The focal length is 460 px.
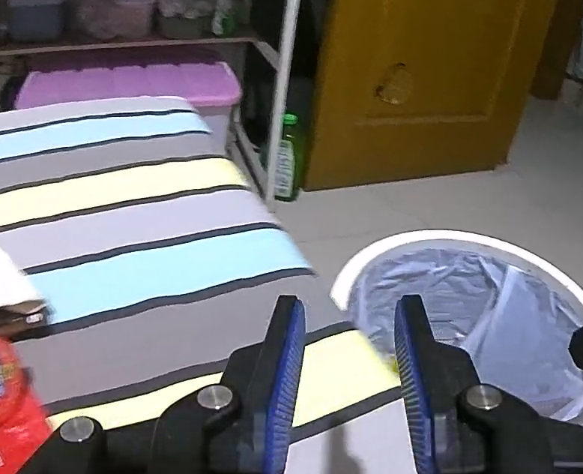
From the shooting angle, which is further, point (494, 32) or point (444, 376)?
point (494, 32)

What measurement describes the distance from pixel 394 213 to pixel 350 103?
0.342 meters

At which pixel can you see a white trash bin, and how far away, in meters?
[435,242], 0.420 meters

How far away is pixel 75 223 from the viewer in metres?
0.306

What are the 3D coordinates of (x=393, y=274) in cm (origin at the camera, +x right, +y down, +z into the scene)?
(9.4, 3.5, 42.1)

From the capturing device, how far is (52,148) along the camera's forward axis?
0.379 meters

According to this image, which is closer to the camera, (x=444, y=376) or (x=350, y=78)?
(x=444, y=376)

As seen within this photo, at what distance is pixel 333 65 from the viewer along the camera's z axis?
1.095 m

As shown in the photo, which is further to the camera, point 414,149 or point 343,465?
point 414,149

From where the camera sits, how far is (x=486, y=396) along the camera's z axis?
0.074 metres

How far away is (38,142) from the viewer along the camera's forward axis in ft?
1.255

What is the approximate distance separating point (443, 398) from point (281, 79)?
3.277ft

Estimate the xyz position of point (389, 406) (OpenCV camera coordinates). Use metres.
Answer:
(0.048, 0.088, 0.224)

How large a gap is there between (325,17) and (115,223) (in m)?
0.915

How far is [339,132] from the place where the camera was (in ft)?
4.042

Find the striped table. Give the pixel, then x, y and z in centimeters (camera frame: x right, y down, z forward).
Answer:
(120, 190), at (-13.6, -3.4, 34.5)

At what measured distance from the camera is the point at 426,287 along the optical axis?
17.54 inches

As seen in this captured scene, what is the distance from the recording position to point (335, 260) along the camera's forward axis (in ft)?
3.671

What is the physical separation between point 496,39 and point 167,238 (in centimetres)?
131.2
